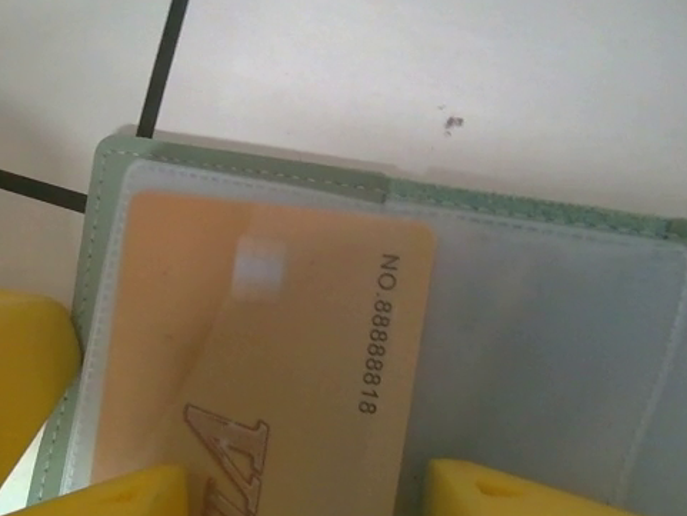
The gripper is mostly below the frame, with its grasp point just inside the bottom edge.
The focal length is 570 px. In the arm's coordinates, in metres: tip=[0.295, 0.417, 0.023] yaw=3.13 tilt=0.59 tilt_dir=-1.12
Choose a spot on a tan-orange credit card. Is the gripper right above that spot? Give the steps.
Tan-orange credit card: at (282, 349)
Where the gripper would land: (306, 491)
Error right in the picture ≈ -0.002 m
Error up in the picture ≈ 0.024 m
Picture right, in the arm's axes = (cos(yaw), sin(yaw)) = (cos(3.13), sin(3.13)) = (-1.000, 0.012)
Picture up, in the arm's axes = (-sin(yaw), cos(yaw)) = (-0.012, -1.000)
Move = error right × picture right + error up × picture up = -0.002 × (-1.000, 0.012) + 0.024 × (-0.012, -1.000) = (0.002, -0.024) m
New position = tip + move = (0.295, 0.417) + (0.002, -0.024) = (0.297, 0.393) m
Length of the move = √(0.002² + (-0.024)²) = 0.024 m
Lined up (within 0.02 m)? 0.024 ≥ 0.02, so no
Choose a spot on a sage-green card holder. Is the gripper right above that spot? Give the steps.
Sage-green card holder: at (523, 206)
Where the gripper would land: (306, 491)
Error right in the picture ≈ 0.036 m
Error up in the picture ≈ 0.046 m
Picture right, in the arm's axes = (cos(yaw), sin(yaw)) = (cos(3.13), sin(3.13)) = (-1.000, 0.012)
Picture up, in the arm's axes = (-sin(yaw), cos(yaw)) = (-0.012, -1.000)
Move = error right × picture right + error up × picture up = 0.036 × (-1.000, 0.012) + 0.046 × (-0.012, -1.000) = (-0.037, -0.046) m
New position = tip + move = (0.295, 0.417) + (-0.037, -0.046) = (0.258, 0.371) m
Length of the move = √((-0.037)² + (-0.046)²) = 0.059 m
Lined up (within 0.02 m)? 0.059 ≥ 0.02, so no
